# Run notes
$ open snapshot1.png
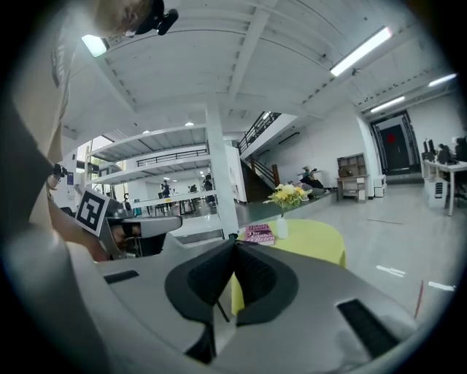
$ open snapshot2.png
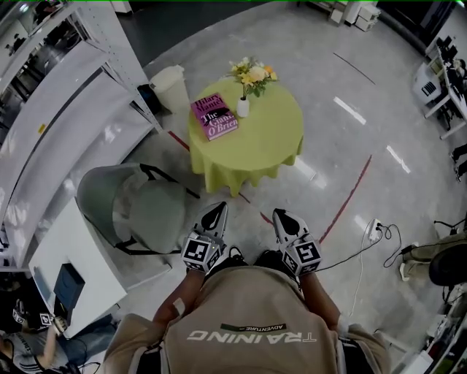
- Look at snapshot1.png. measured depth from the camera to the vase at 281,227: 56 cm
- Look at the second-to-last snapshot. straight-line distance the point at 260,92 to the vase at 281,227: 266 cm
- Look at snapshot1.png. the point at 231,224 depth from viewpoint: 178 cm
